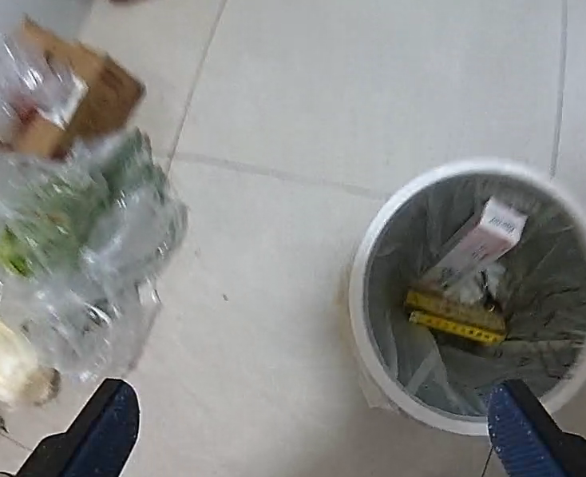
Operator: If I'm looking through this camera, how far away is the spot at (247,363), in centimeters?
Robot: Maybe 72.3cm.
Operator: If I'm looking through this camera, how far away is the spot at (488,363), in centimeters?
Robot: Maybe 55.3cm.
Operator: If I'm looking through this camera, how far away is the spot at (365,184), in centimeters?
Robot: Maybe 72.3cm.
